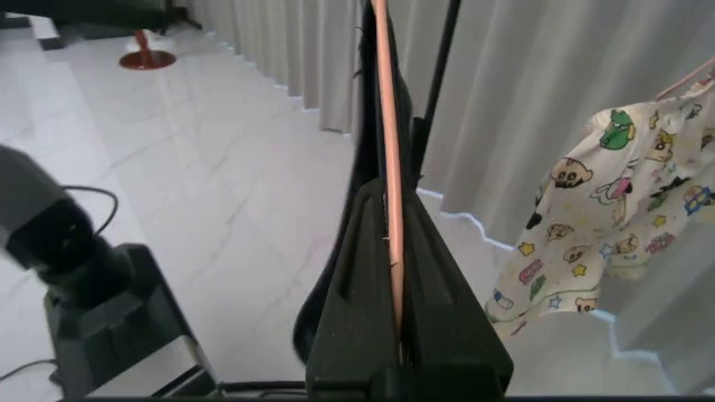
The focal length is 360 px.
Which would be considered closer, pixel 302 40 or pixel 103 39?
pixel 302 40

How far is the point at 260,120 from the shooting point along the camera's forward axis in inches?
86.99

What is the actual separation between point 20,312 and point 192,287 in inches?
20.10

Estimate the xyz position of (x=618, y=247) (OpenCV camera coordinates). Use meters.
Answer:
(0.420, 0.073, 0.569)

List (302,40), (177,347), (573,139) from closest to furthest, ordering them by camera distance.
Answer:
(177,347) < (573,139) < (302,40)

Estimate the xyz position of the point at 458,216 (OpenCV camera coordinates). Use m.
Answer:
(0.475, 0.067, 1.674)

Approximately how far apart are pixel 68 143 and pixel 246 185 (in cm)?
109.6

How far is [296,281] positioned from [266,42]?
1881mm

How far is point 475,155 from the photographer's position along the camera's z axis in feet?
4.923

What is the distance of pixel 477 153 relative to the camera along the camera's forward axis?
4.888 ft

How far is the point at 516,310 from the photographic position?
601 mm

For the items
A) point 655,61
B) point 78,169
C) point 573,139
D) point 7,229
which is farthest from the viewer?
point 78,169

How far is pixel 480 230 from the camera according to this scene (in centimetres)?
160.6

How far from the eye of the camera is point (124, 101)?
7.603 ft

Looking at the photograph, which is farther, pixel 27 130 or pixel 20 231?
pixel 27 130

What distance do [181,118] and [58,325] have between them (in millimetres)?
1940

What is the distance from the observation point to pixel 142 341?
470 millimetres

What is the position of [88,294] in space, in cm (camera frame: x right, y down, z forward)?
(-36.5, 12.6, 48.2)

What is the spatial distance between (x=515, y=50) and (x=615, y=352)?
1.072m

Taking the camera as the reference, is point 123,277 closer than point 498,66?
Yes

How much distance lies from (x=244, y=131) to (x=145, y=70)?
49.44 inches

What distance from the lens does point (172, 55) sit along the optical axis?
2.924 metres

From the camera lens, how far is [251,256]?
55.52 inches
